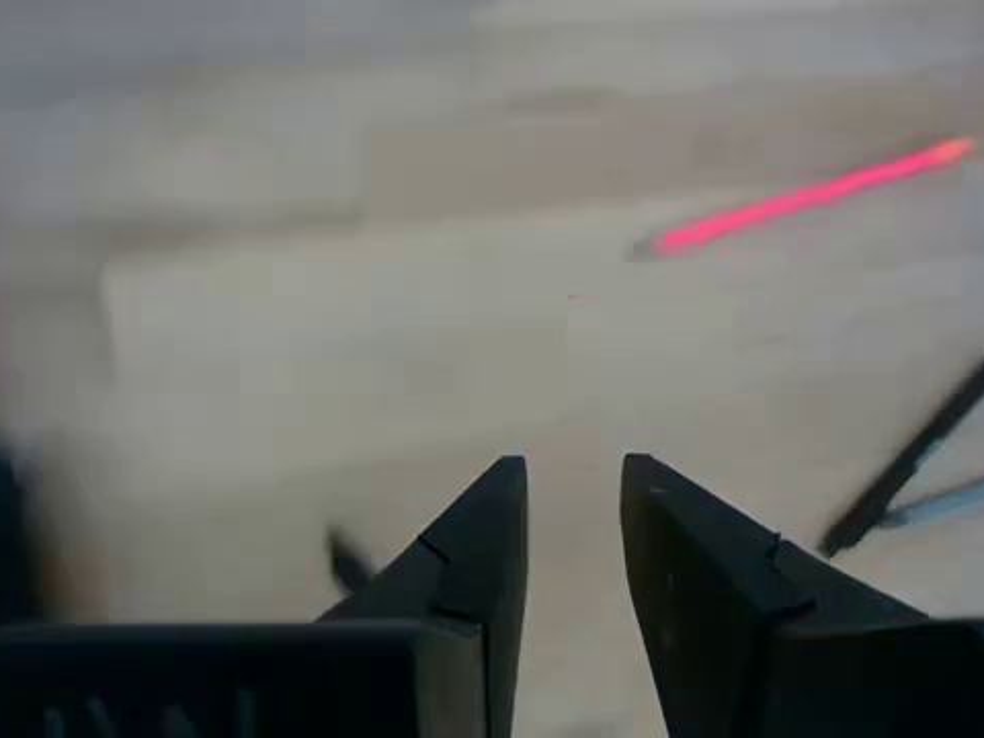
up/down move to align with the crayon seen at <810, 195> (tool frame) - up by 0.03 m
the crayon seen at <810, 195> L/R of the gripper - right
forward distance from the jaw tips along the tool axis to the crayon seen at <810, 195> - 0.23 m
